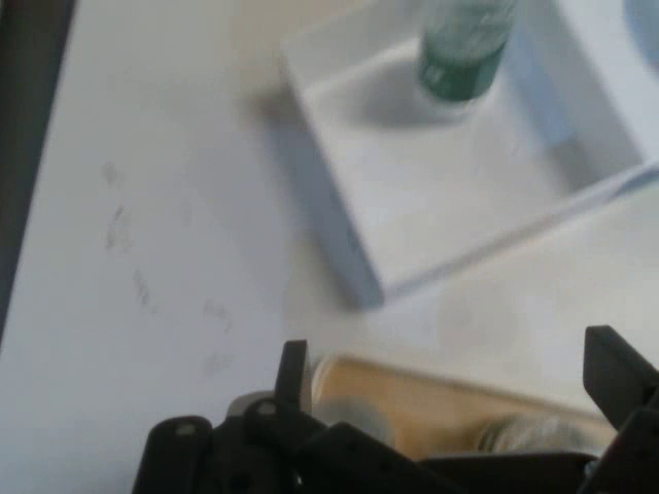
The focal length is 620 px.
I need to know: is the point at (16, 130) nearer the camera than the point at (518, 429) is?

No.

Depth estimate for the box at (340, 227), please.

Approximately 19.6 inches.

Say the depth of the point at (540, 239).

Approximately 19.0 inches.

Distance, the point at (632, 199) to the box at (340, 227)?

Approximately 8.9 inches.

